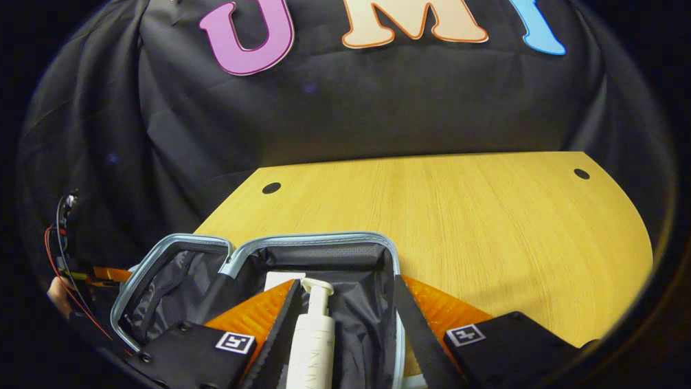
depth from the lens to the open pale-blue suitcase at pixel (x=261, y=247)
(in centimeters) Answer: Around 30.4 cm.
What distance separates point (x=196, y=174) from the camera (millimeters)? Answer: 682 mm.
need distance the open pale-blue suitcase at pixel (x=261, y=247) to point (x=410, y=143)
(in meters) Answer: Roughly 0.455 m in a straight line.
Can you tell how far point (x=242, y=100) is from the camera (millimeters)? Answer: Depth: 510 mm.
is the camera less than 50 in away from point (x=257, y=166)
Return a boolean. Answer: True
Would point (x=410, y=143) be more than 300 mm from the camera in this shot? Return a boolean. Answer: True
